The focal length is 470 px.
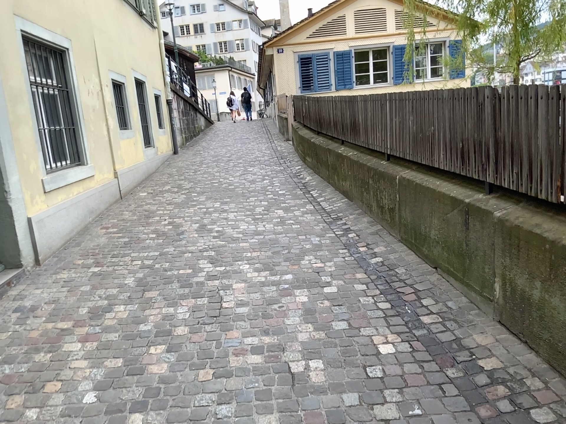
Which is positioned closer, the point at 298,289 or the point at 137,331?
the point at 137,331

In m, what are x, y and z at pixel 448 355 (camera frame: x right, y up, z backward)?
(0.91, -0.77, -2.51)

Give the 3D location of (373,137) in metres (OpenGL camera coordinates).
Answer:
(1.01, 0.80, -4.99)

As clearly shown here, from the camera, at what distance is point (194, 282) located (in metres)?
3.66

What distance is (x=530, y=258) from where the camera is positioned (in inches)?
93.9

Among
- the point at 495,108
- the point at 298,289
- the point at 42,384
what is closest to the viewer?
the point at 42,384

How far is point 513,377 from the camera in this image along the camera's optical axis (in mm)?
2293

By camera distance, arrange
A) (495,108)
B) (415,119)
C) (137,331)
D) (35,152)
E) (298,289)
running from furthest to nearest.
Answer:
(35,152), (415,119), (298,289), (137,331), (495,108)

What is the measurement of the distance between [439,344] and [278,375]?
0.92 metres

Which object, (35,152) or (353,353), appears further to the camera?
(35,152)

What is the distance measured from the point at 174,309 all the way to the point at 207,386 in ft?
3.16

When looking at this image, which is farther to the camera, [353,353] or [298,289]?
[298,289]

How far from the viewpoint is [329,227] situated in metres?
4.89

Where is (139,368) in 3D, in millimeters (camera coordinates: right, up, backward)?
(-750, -847, -2541)

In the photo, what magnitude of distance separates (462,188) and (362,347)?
1313 mm

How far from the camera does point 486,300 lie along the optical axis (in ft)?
9.52

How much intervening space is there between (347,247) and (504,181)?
1750 mm

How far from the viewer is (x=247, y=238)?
15.4 ft

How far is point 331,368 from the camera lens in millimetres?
2467

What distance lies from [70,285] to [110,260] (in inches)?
21.3

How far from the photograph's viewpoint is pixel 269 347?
8.87 feet

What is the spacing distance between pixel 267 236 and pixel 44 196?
2222mm

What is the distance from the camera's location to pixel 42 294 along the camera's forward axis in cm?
360
